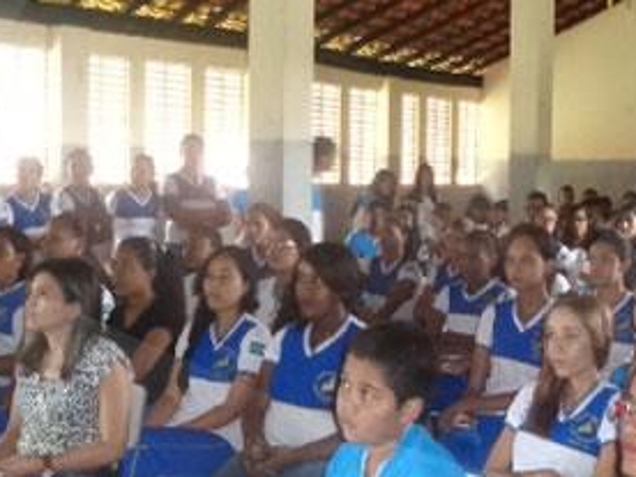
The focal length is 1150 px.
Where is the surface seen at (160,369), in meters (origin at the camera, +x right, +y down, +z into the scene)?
(-0.49, 0.41, 3.66)

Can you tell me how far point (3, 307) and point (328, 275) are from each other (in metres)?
1.28

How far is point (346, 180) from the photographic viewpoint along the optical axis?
1287 centimetres

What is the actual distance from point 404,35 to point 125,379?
10.2 m

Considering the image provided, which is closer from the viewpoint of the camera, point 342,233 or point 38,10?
point 38,10

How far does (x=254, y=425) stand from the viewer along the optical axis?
319 cm

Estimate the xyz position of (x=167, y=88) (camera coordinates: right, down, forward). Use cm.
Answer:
(-135, -135, 1064)

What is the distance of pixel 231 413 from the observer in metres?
3.22

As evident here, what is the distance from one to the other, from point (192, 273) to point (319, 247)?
70.0 inches

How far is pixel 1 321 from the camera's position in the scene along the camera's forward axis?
3917mm

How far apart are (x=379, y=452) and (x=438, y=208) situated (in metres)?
5.88

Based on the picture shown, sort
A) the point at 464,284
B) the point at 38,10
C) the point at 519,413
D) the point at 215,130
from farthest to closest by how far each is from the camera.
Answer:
the point at 215,130 > the point at 38,10 > the point at 464,284 > the point at 519,413

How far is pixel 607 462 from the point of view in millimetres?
2328

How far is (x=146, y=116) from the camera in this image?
1041cm

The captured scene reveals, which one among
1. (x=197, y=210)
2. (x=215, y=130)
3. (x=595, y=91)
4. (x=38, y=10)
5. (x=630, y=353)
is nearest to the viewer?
(x=630, y=353)

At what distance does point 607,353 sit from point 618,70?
453 inches

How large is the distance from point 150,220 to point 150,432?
11.6 feet

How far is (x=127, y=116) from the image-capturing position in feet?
33.6

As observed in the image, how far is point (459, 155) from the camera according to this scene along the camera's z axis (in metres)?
14.6

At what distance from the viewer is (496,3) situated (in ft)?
41.1

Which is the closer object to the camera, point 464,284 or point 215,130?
point 464,284

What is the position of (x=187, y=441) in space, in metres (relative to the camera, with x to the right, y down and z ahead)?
(-0.35, 0.56, 3.19)

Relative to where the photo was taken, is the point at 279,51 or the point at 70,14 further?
the point at 70,14
